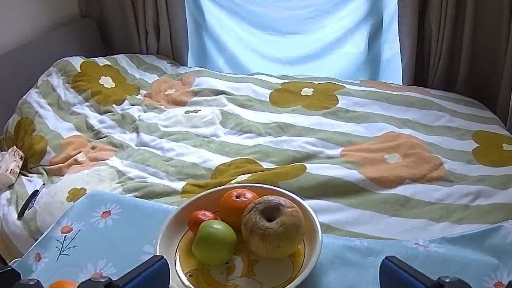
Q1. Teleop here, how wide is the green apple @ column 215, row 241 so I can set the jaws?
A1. About 4.8 centimeters.

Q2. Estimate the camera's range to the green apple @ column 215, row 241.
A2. About 36.1 centimeters.

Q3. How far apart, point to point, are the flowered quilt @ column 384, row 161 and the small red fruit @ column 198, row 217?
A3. About 58.6 centimeters.

